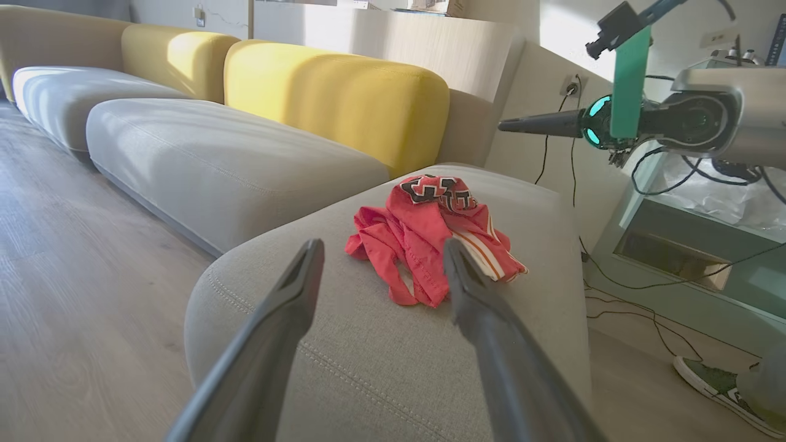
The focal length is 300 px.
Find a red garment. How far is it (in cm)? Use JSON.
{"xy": [432, 212], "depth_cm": 40.6}
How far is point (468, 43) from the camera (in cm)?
118.9
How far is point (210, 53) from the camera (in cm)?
151.9
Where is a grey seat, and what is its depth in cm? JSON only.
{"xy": [385, 379], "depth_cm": 31.5}
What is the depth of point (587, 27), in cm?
115.4
